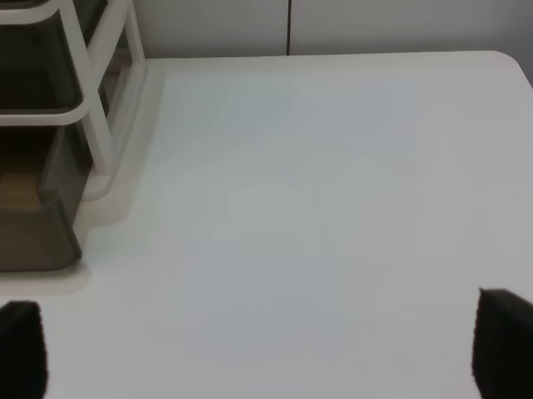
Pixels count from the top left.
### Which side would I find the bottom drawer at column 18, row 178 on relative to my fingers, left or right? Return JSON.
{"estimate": "left"}

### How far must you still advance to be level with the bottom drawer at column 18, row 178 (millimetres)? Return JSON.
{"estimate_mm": 338}

